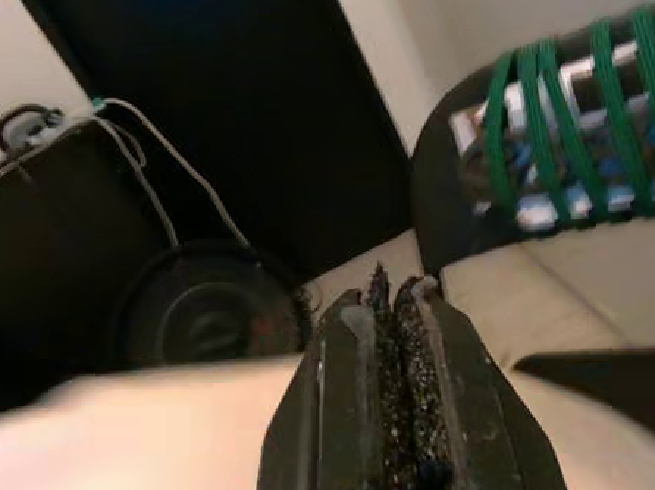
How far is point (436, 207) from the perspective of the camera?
2.042ft

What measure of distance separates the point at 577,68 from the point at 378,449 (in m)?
0.514

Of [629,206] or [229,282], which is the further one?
[229,282]

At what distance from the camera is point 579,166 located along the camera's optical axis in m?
0.499

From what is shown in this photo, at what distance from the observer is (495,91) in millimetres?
546

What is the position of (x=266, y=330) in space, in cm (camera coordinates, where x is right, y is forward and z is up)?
(-10.5, 101.9, -14.8)

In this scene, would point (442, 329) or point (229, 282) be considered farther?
point (229, 282)

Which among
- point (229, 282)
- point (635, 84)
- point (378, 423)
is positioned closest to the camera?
point (378, 423)

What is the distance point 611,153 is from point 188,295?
701 mm

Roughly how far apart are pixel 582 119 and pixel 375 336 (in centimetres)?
48.2

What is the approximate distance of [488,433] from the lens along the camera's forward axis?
0.225 feet

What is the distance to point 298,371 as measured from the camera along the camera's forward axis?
81mm

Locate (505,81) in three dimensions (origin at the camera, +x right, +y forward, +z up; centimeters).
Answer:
(16.8, 54.5, 15.4)

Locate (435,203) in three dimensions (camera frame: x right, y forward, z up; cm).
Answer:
(11.5, 62.3, 4.5)

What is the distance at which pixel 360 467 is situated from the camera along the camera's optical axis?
2.54 inches

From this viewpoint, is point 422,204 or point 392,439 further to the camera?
point 422,204

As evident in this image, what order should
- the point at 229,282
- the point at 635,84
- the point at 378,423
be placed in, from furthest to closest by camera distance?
the point at 229,282 → the point at 635,84 → the point at 378,423

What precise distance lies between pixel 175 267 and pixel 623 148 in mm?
702

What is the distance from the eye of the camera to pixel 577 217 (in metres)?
0.523

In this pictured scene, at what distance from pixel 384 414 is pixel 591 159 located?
0.484 meters

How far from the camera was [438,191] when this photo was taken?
2.026ft

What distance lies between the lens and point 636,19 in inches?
19.06
